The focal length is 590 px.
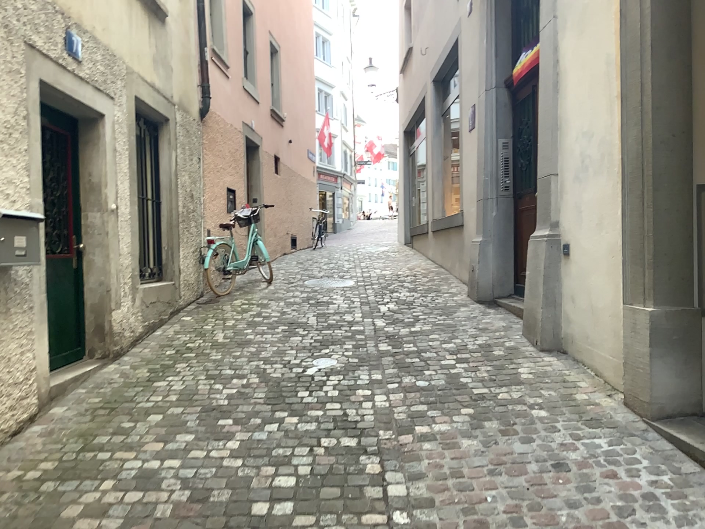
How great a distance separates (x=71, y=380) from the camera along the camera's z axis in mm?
3979

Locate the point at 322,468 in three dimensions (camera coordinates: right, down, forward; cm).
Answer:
(-11, 95, 275)

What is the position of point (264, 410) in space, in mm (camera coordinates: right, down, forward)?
(-488, 863, 3475)

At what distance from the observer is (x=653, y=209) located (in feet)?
10.2

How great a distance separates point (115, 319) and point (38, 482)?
6.93ft

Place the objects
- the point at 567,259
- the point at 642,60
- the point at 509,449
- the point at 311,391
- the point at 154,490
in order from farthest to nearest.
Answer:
the point at 567,259 → the point at 311,391 → the point at 642,60 → the point at 509,449 → the point at 154,490

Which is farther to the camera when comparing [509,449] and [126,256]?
[126,256]

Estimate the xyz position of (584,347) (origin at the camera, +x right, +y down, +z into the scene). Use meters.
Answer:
(1.63, 0.57, 4.03)

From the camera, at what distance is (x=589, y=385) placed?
365 cm

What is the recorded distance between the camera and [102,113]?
14.6 feet

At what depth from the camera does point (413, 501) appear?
2.45 meters

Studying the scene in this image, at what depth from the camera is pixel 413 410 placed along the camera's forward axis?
342 centimetres

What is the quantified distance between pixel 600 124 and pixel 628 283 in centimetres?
110

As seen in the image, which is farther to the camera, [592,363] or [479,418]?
[592,363]

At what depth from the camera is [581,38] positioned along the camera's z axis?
4059 mm

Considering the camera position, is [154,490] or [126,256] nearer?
[154,490]

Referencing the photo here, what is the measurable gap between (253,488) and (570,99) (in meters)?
3.42

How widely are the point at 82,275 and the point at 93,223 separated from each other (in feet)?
1.35

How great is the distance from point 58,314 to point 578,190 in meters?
3.73

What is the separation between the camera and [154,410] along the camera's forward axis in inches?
137

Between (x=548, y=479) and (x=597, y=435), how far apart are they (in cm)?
56

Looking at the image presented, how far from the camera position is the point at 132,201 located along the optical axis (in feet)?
16.4

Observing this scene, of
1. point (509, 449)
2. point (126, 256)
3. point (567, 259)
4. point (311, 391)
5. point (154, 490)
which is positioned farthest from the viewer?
point (126, 256)
